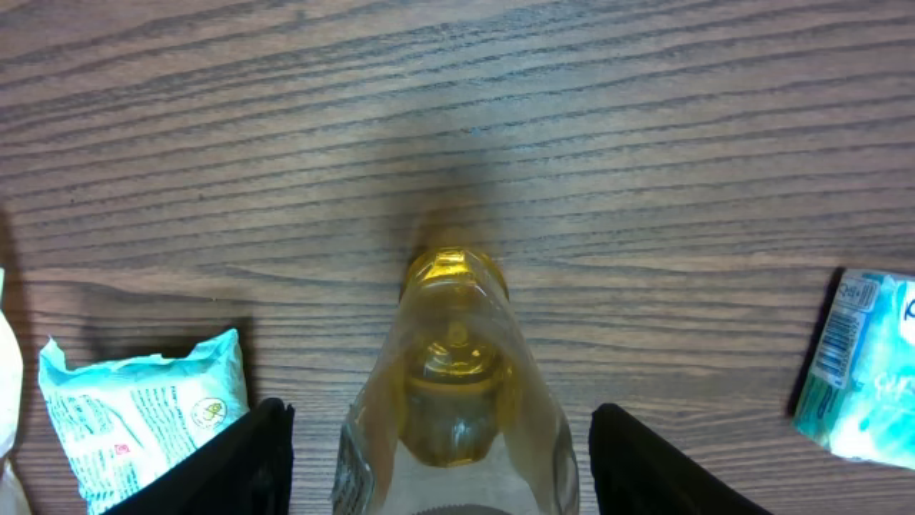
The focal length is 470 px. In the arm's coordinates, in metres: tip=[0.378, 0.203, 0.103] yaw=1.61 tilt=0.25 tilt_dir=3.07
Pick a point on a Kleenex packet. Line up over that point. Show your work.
Kleenex packet: at (855, 406)
Spot straight below the gripper: (447, 292)
Gap right in the image ≈ 0.163 m
Gap up in the image ≈ -0.040 m
Image right, in the arm's axes = (cos(yaw), sin(yaw)) = (cos(1.61), sin(1.61)) = (-0.039, 0.999)
Image up, in the arm's axes = (-sin(yaw), cos(yaw)) = (-0.999, -0.039)
Move = gap right * image right + gap up * image up = 0.163 * (-0.039, 0.999) + (-0.040) * (-0.999, -0.039) = (0.034, 0.164) m
Target = tip + move = (0.378, 0.203) + (0.034, 0.164) = (0.412, 0.367) m
Distance to move = sqrt(0.034^2 + 0.164^2) = 0.167 m
Already lined up (within 0.02 m)? 0.167 >= 0.02, so no
